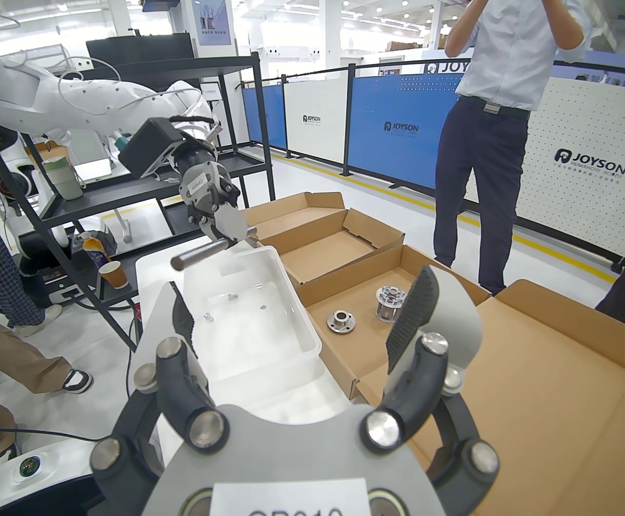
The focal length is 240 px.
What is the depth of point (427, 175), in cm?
210.9
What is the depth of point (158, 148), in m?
0.250
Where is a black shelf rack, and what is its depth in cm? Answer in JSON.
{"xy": [122, 190], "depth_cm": 79.5}
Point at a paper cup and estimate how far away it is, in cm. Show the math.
Pixel: (111, 271)
Endpoints: (107, 262), (120, 288)
Span in pixels = √((120 - 107)² + (288 - 262)²) = 29 px
Physical span ≈ 11.2 cm
Distance from the camera = focal length × physical span / span in pixels = 240 × 11.2 / 29 = 92.7 cm
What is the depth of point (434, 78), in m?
1.783
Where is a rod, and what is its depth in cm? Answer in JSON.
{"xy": [224, 244], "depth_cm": 31.8}
